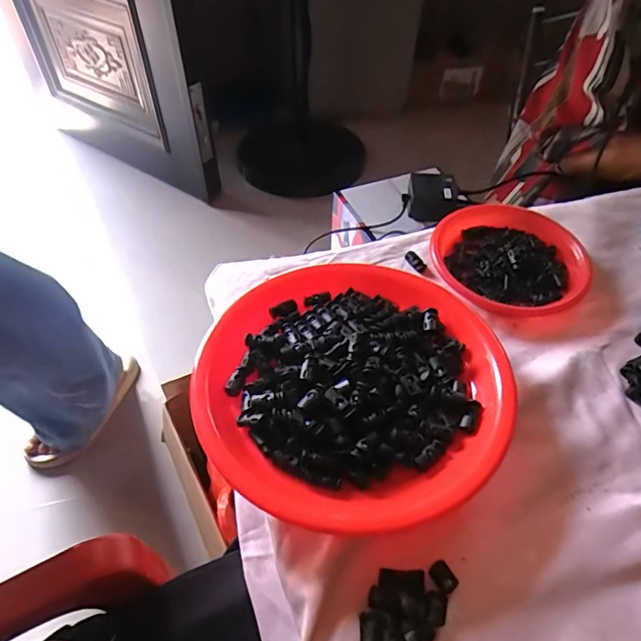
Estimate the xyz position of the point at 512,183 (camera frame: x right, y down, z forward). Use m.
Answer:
(0.342, -0.245, 0.861)

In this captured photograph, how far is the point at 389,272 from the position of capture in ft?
1.57

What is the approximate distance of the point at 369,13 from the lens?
51.43 inches

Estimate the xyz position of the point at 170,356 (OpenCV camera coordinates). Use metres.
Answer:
(-0.601, 0.144, 1.937)

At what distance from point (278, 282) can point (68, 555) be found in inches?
11.04

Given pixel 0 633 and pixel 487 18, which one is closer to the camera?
pixel 0 633

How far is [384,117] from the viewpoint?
1672 mm

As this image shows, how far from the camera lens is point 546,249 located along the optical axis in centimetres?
53.2

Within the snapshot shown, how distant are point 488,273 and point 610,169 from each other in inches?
13.47

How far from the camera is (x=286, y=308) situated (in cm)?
46.7

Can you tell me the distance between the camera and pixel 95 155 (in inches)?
62.26

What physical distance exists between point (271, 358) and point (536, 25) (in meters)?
0.76

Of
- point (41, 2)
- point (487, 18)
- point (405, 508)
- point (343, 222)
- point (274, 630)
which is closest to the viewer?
point (405, 508)

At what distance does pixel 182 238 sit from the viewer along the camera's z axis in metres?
1.62

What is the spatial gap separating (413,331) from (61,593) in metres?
0.34

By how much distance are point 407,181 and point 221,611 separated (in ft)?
2.33

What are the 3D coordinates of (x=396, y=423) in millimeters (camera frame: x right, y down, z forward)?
(60, 81, 377)

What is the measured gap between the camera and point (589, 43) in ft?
2.25

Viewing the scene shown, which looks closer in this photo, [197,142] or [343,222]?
[343,222]

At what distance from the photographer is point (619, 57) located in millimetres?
644

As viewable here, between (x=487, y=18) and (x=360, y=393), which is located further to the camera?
(x=487, y=18)

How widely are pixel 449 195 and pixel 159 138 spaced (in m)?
0.92

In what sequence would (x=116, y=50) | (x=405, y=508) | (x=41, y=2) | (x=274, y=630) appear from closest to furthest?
(x=405, y=508) → (x=274, y=630) → (x=116, y=50) → (x=41, y=2)
